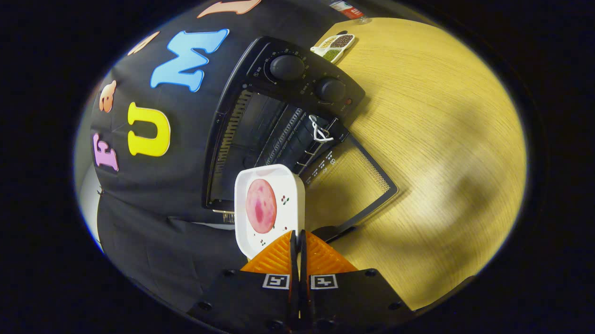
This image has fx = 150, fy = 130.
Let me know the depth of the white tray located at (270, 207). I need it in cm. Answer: Maybe 17.8cm.
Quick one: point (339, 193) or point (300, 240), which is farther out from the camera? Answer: Point (339, 193) is farther.
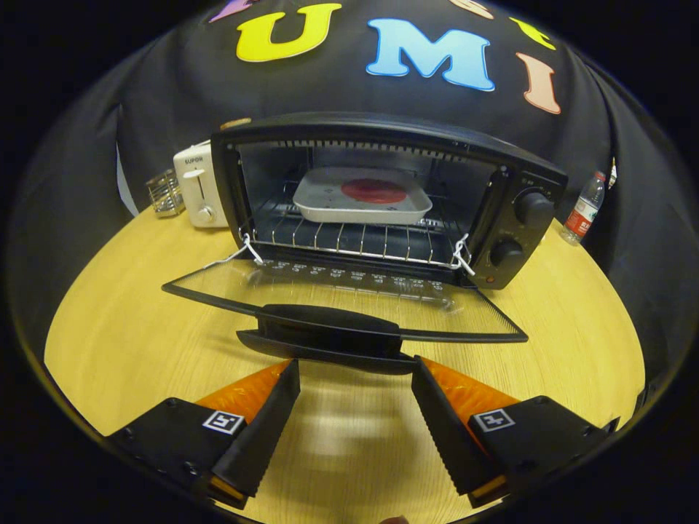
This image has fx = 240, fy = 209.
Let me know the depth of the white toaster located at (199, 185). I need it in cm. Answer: Maybe 25.4cm.
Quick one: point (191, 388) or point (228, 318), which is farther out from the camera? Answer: Point (228, 318) is farther.
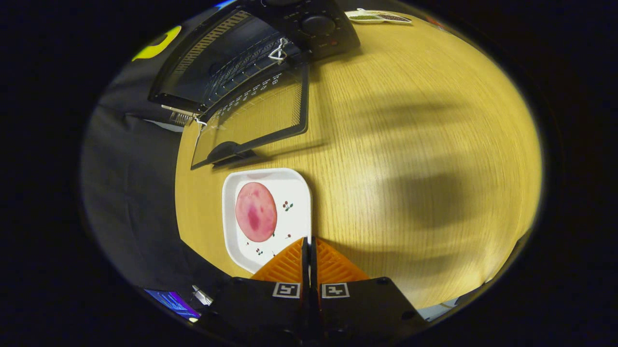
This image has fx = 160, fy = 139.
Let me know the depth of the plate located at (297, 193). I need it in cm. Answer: Maybe 15.3cm.
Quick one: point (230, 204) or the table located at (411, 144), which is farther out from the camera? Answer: Point (230, 204) is farther.
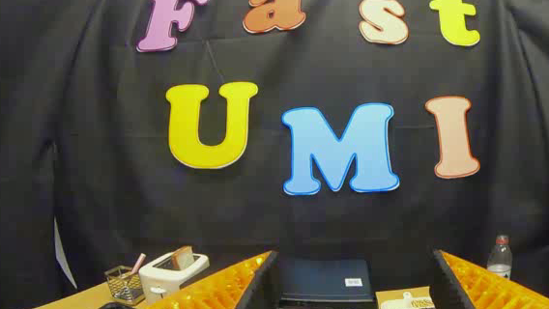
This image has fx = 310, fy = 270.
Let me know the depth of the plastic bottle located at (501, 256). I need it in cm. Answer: Maybe 54.5cm.
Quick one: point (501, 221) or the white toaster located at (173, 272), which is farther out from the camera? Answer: Point (501, 221) is farther.
